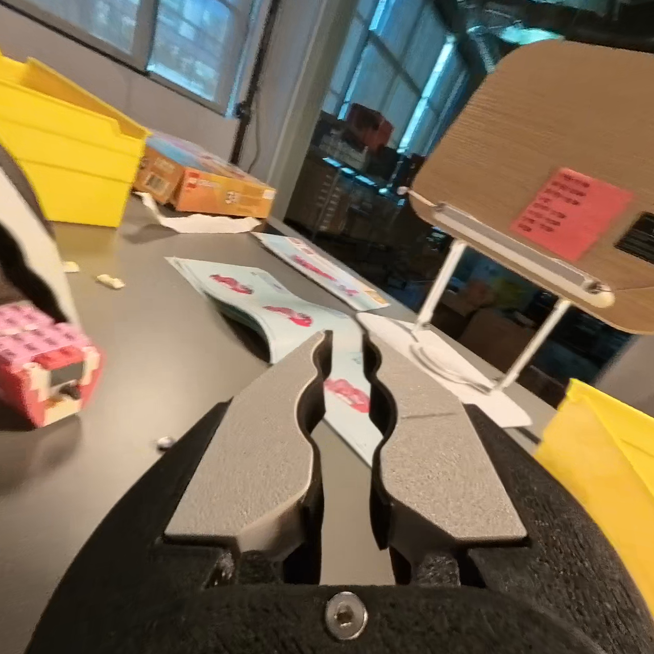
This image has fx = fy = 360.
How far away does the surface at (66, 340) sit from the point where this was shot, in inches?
The depth is 6.8 in.
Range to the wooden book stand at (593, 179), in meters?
Around 0.364 m.
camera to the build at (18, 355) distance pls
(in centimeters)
15.3 cm, roughly.
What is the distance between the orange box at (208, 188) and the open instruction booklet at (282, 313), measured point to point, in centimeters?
Best guess: 33.6 cm.
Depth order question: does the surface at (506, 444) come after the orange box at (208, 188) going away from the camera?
No.
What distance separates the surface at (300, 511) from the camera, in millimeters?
Estimated at 67 mm.
